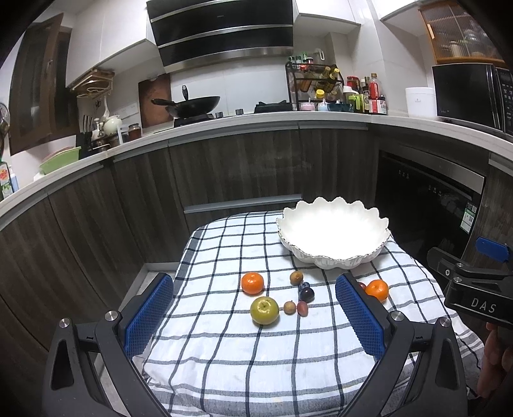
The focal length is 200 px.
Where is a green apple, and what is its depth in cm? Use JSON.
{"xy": [264, 310], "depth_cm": 28.2}
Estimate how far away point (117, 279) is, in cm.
79.9
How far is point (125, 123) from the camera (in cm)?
116.6
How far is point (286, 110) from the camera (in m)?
0.90
